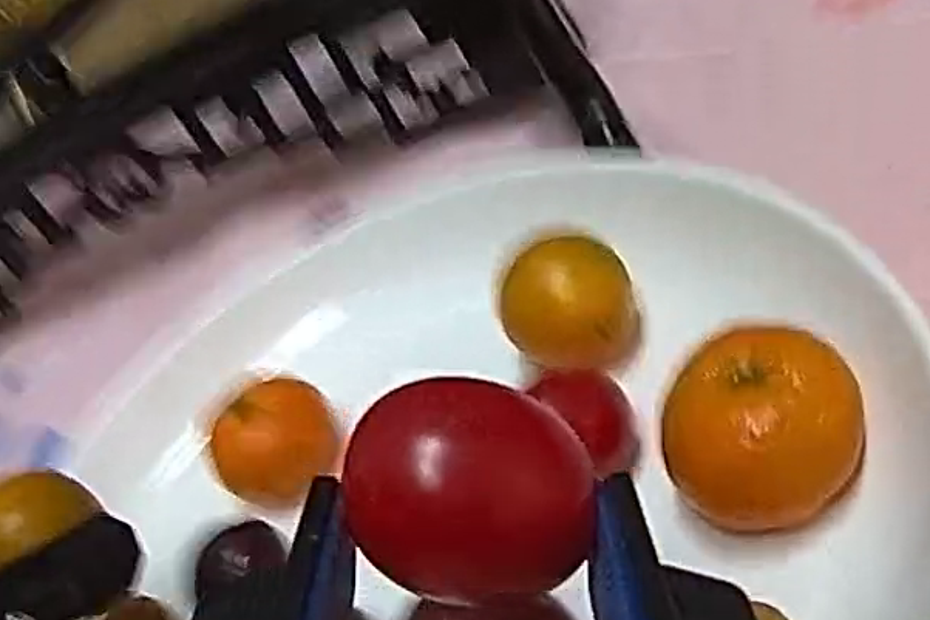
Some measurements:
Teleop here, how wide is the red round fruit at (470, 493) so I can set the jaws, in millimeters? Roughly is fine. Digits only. 32
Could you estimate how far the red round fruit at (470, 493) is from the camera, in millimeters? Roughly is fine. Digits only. 113
